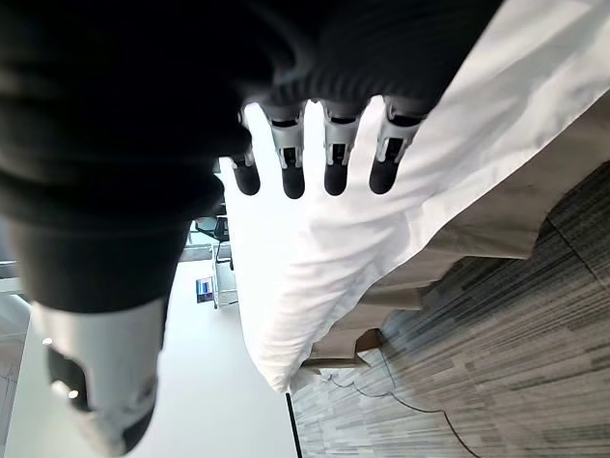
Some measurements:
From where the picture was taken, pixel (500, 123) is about 23.4 cm away.
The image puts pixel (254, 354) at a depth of 94.3 cm.
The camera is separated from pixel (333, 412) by 171.0 cm.
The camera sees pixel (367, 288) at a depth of 52.9 cm.
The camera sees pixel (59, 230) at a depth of 6.1 cm.
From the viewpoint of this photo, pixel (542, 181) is 40.8 cm away.
